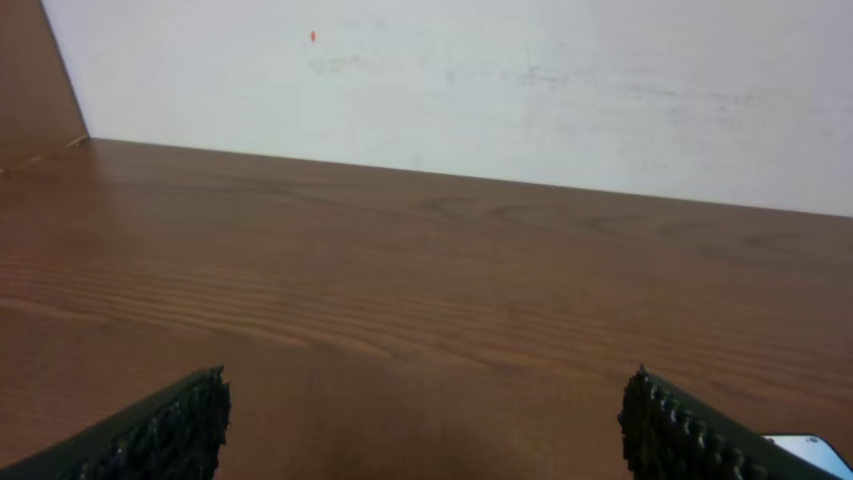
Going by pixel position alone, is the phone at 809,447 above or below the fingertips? below
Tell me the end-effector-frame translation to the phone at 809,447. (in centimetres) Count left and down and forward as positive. (-23.7, 16.1, 11.3)
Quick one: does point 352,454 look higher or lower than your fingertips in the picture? lower
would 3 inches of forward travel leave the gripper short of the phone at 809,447 yes
